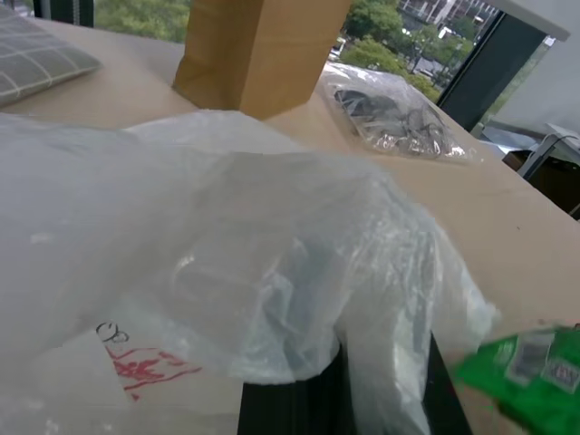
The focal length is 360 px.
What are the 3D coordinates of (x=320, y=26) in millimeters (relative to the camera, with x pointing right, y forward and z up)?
(37, 445, 241)

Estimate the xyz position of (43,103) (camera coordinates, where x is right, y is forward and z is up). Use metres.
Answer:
(-0.233, 0.334, 0.109)

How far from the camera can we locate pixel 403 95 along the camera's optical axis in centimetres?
65.2

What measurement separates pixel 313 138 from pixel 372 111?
0.124 meters

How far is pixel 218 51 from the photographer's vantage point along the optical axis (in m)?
0.394

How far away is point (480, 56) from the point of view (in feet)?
3.235

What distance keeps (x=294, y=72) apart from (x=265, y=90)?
6.4 cm

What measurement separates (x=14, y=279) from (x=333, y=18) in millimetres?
454

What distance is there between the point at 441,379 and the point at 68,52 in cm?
45.8

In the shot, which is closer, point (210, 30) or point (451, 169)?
point (210, 30)

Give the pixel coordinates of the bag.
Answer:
[227, 263]

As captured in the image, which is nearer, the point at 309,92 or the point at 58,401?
the point at 58,401

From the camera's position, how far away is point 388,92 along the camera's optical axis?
0.625 meters

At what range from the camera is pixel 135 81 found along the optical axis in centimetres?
43.0

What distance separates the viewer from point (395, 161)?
53.8cm

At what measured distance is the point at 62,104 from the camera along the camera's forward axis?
1.129ft

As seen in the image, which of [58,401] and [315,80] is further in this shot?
[315,80]

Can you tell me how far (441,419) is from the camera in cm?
6.4
